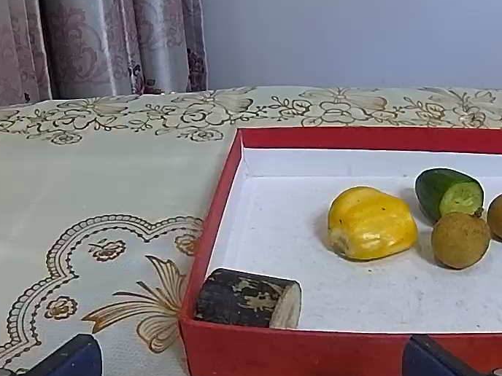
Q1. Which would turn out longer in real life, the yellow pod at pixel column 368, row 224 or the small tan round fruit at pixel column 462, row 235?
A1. The yellow pod

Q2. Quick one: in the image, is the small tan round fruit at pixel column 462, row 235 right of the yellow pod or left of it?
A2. Right

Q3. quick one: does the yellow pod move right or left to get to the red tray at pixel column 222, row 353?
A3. Left

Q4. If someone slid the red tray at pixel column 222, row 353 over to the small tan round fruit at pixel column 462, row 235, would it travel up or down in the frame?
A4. Up

